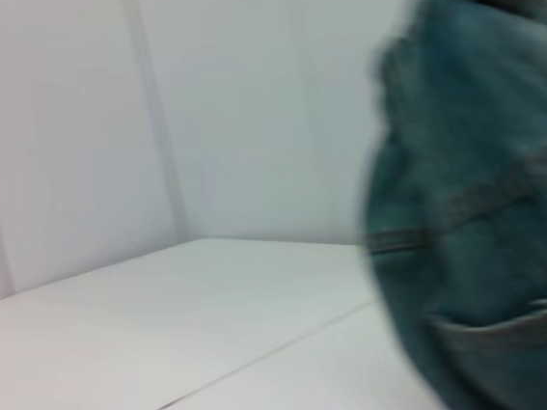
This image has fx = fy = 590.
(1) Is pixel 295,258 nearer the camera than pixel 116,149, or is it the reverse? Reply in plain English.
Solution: Comparing how far pixel 295,258 and pixel 116,149 are from the camera, the nearer is pixel 295,258.
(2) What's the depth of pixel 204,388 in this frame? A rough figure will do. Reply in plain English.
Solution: The distance from the camera to pixel 204,388 is 48 cm.
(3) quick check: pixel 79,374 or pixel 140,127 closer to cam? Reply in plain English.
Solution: Of pixel 140,127 and pixel 79,374, the one nearer the lens is pixel 79,374.
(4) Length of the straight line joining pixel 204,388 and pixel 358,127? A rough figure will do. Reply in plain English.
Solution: Between pixel 204,388 and pixel 358,127, the distance is 50 cm.
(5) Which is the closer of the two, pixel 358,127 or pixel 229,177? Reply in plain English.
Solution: Checking pixel 358,127 against pixel 229,177, the one with less depth is pixel 358,127.
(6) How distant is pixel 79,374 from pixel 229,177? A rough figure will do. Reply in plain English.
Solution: A string stretched from pixel 229,177 to pixel 79,374 would measure 59 cm.
